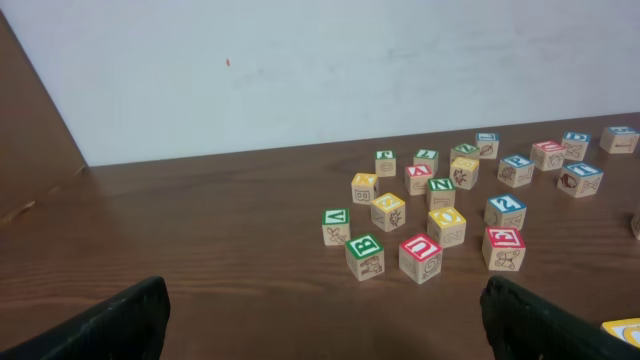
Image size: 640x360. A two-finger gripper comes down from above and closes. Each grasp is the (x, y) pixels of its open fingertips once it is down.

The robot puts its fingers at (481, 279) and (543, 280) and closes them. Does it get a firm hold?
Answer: No

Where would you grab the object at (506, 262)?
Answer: [[472, 255], [529, 255]]

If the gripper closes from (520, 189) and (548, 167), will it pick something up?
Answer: No

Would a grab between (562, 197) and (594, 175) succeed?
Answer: Yes

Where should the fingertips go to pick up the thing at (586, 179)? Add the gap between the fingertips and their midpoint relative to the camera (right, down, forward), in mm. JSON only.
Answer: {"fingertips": [[556, 171], [606, 201]], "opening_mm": 76, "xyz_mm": [320, 6, 401]}

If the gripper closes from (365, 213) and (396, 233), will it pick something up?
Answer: Yes

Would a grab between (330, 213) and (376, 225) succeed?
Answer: No

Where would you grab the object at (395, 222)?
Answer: [[359, 216], [407, 231]]

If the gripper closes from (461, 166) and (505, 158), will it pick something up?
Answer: No

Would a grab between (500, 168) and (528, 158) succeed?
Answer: No

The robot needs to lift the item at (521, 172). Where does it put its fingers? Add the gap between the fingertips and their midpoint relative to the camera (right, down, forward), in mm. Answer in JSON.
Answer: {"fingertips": [[492, 181], [536, 170]], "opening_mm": 68, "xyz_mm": [259, -6, 436]}

